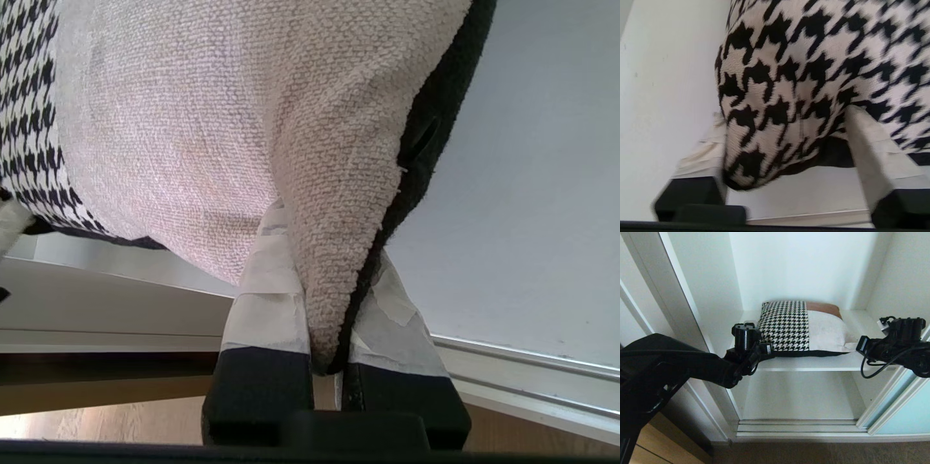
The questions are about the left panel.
Q1. How far into the scene is the spot at (174,412), counting from the camera, in centimetres?
A1. 99.0 centimeters

Q2. In this picture, how far from the camera is the spot at (493,294), in centimetres?
A2. 59.3 centimeters

Q3. Does the spot at (596,343) appear closer to the camera than the spot at (444,273) in this picture?
A3. Yep

Q4. I'm wondering how far the spot at (174,412) is from the spot at (477,129). (in centimetres)
A4. 90.7 centimeters

Q5. depth of the spot at (569,228)
(in centimetres)
A5. 55.7 centimeters

Q6. What's the straight distance from the spot at (596,343) over to the spot at (569,228), in centimetres?
A6. 14.3 centimeters

Q7. The spot at (477,129) is less than 100 centimeters from camera, true?
A7. Yep

Q8. Need depth of the spot at (522,419) from the camera. (in centimetres)
A8. 61.1 centimeters

